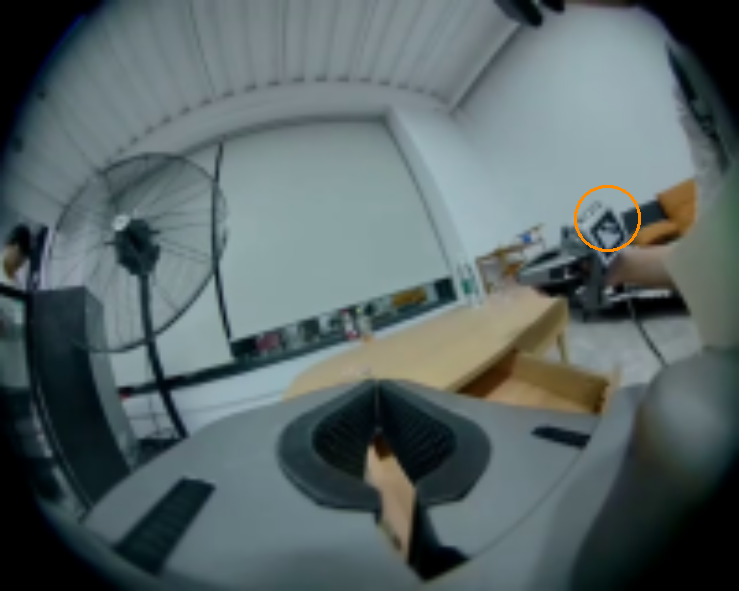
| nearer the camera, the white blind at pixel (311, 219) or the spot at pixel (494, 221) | The white blind at pixel (311, 219). |
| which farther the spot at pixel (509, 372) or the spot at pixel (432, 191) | The spot at pixel (432, 191). |
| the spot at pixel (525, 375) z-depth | 269 millimeters. |
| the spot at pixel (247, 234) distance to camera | 1045 millimeters. |
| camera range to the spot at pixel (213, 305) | 925 millimeters. |
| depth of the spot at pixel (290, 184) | 1169 millimeters. |
